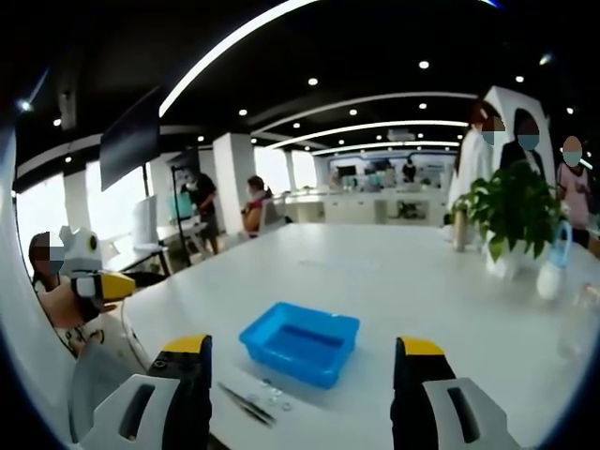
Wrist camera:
1. Order the spot at pixel 268,120 and the spot at pixel 444,320 by distance to the camera: which is closest?
the spot at pixel 444,320
2. What distance is there between the spot at pixel 366,367 and the spot at pixel 399,299 in m?
0.211 metres
3. I'd like to know the distance between the spot at pixel 444,320 and the spot at pixel 399,159. (Unit: m)
5.419 metres
4. With the spot at pixel 333,398 as zero, what's the depth of the spot at pixel 382,177 in m?
4.427 metres
5. Taking the spot at pixel 399,299 as the closer one, how much farther is the spot at pixel 399,159 in m?
4.188 metres
6. is the camera less than 0.53 metres away from the spot at pixel 366,367
yes
